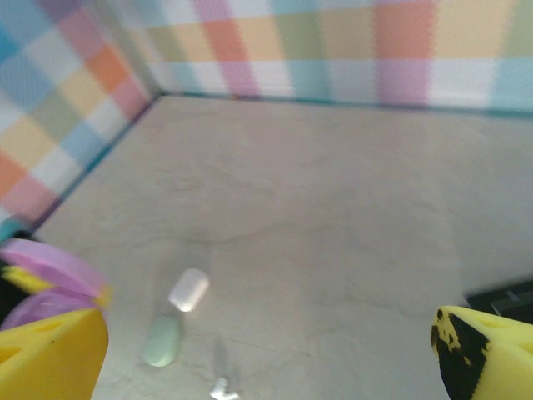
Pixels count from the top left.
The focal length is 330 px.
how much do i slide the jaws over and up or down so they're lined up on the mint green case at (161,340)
13.1 cm to the left and 27.1 cm down to line up with the mint green case at (161,340).
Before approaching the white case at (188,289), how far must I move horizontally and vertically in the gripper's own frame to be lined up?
Aligning the claw with the white case at (188,289) in the gripper's own frame takes 10.6 cm to the left and 24.0 cm down.
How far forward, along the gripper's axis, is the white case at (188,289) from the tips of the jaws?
Still 28.7 cm.
